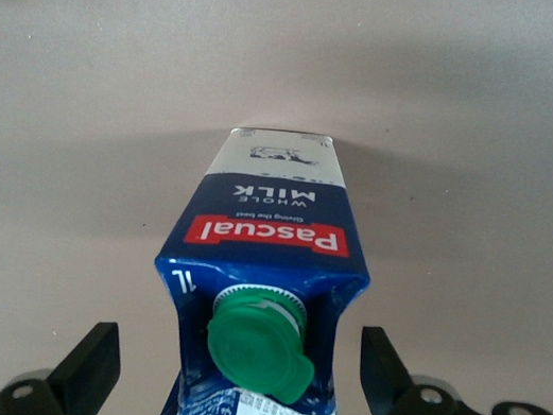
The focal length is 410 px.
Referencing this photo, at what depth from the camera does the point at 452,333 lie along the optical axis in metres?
0.37

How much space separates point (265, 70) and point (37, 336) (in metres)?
0.33

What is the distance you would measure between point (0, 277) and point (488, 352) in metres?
0.44

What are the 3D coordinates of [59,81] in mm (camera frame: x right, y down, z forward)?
(-158, -92, 292)

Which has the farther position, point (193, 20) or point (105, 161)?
point (105, 161)

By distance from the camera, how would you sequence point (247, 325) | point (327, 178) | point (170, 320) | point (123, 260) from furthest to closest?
point (170, 320)
point (123, 260)
point (327, 178)
point (247, 325)

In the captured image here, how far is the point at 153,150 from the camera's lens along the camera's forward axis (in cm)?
31.0

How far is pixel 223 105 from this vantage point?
295 mm

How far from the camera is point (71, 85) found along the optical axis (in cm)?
29.2

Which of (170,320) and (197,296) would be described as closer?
(197,296)

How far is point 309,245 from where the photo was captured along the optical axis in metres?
0.14

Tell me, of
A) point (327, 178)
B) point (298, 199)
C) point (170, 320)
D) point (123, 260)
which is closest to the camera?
point (298, 199)

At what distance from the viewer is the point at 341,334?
0.37 metres

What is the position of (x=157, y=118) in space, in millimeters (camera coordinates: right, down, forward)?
(-88, -66, 300)

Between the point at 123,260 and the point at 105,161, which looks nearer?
the point at 105,161

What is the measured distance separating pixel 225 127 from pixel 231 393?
203mm

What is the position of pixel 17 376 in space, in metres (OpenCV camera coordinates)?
(-0.260, 0.169, 0.408)

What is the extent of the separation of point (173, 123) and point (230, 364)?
0.704 feet

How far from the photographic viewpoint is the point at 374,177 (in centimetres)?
31.3

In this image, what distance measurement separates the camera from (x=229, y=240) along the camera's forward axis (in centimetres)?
14.1

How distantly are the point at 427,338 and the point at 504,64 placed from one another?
232mm

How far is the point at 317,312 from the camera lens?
0.13 m

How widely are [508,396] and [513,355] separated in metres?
0.05
